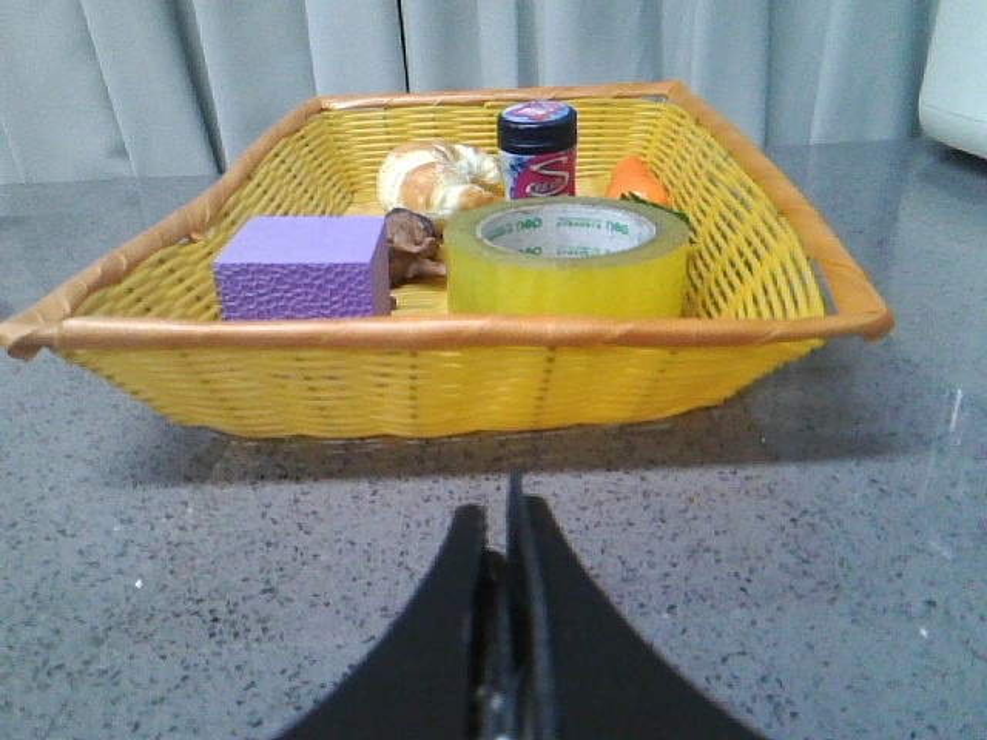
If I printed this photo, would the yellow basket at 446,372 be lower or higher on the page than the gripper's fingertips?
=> The yellow basket at 446,372 is higher in the photo.
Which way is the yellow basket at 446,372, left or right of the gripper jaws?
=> Left, judging by the image.
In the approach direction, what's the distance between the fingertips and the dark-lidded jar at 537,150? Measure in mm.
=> 355 millimetres.
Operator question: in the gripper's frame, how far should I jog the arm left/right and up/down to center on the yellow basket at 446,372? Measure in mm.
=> Go 18 millimetres left and 26 millimetres down.
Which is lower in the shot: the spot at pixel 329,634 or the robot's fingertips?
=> The spot at pixel 329,634 is lower in the shot.
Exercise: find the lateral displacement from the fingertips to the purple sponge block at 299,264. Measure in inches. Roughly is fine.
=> Close to 3 inches left.
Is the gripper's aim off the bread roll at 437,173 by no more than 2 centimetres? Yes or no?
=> no
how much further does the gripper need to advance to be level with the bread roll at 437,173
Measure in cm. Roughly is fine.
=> The bread roll at 437,173: 39 centimetres.
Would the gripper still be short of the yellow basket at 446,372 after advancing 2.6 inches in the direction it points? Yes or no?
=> yes
